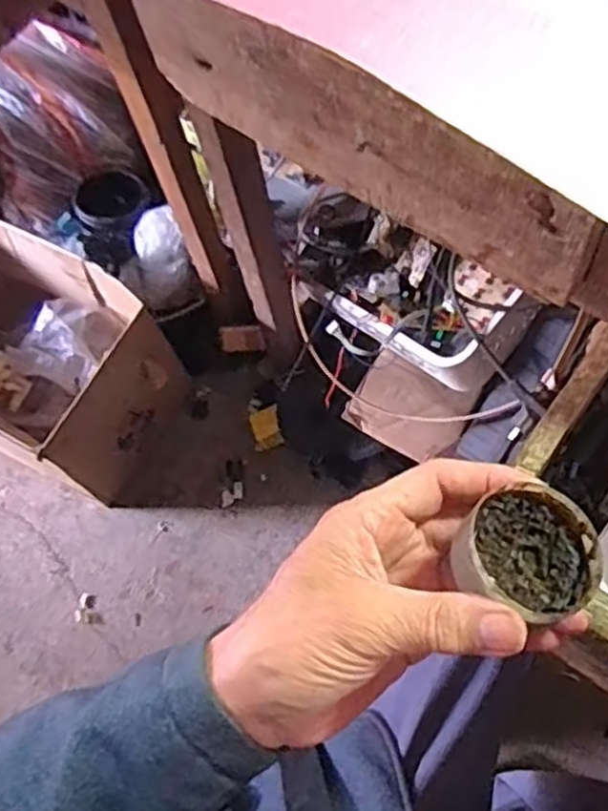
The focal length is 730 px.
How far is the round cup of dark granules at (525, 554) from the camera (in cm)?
28.5
